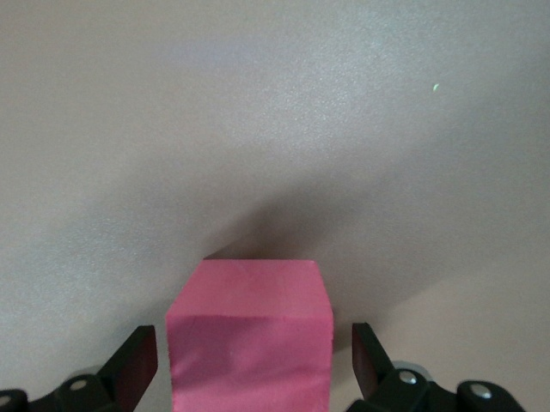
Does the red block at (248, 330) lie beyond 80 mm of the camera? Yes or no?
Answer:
Yes.
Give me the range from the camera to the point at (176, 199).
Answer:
170 mm.
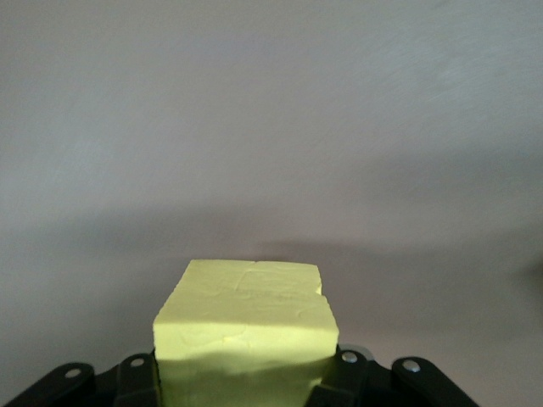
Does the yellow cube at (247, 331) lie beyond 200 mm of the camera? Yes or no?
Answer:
No.
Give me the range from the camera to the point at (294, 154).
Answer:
207 mm.
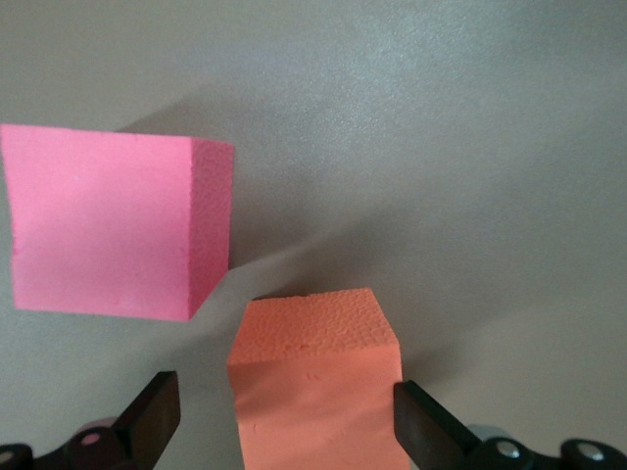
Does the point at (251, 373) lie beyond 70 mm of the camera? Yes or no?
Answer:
Yes.
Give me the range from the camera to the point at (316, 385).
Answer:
130 mm.
